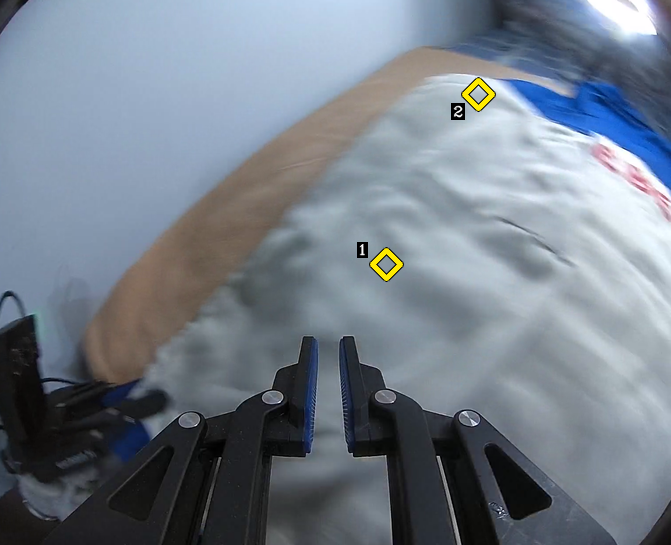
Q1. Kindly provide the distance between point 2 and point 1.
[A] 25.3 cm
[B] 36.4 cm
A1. [A]

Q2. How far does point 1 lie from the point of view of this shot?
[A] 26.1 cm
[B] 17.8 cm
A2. [B]

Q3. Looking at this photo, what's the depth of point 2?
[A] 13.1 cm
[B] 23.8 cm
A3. [B]

